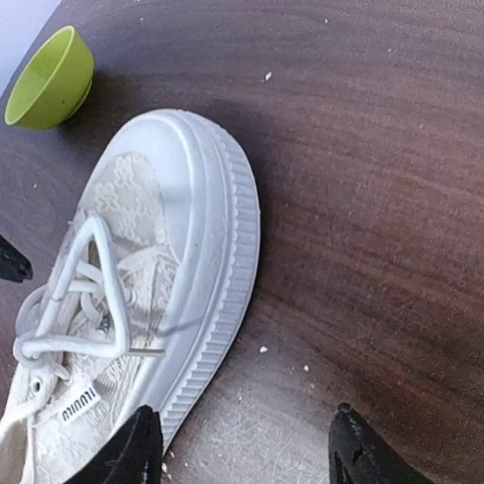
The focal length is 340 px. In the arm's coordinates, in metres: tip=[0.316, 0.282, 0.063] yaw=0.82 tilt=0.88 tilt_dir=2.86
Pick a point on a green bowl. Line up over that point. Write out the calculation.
Green bowl: at (52, 79)
Where the gripper would land: (300, 401)
Error right in the image ≈ -0.168 m
Error up in the image ≈ 0.229 m
Image right, in the arm's axes = (cos(yaw), sin(yaw)) = (cos(0.82), sin(0.82)) = (0.682, 0.731)
Image up, in the arm's axes = (-sin(yaw), cos(yaw)) = (-0.731, 0.682)
Move = error right · image right + error up · image up = -0.168 · (0.682, 0.731) + 0.229 · (-0.731, 0.682) = (-0.282, 0.033) m
Goal = tip + move = (0.316, 0.282) + (-0.282, 0.033) = (0.034, 0.315) m
Distance to move = √((-0.282)² + 0.033²) = 0.284 m
Lined up already (within 0.02 m)? 0.284 ≥ 0.02, so no
